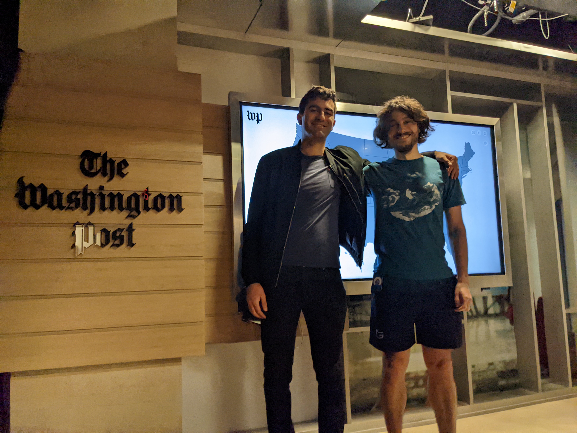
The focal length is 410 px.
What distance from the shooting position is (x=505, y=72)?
2898mm

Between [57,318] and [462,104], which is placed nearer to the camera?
[57,318]

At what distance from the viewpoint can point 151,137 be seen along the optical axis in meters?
1.81

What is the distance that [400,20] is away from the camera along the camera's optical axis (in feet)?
8.00

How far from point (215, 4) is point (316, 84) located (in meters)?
0.82

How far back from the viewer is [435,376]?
1.68 metres

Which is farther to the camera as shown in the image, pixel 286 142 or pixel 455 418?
pixel 286 142

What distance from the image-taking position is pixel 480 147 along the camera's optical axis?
2609 millimetres

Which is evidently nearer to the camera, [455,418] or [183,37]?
[455,418]

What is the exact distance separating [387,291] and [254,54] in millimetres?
1619

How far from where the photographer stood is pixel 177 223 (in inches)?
71.5

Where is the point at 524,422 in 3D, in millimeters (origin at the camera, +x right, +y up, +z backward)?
(1325, -1158, -2281)

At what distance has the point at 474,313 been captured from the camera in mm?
2828

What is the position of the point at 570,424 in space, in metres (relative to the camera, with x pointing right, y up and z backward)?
(1.54, -1.14, -2.23)

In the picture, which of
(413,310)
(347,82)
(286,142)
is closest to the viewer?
(413,310)

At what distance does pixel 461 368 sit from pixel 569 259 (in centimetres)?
128

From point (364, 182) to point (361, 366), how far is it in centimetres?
130

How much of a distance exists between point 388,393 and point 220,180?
4.01 feet

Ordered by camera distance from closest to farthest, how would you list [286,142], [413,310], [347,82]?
[413,310] < [286,142] < [347,82]

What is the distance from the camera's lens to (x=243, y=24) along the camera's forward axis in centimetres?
217

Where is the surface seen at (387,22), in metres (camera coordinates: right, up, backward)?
(0.55, 1.08, -2.28)

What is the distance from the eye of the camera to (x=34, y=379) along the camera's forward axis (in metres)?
1.59

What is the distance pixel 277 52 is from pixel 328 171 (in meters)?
1.10
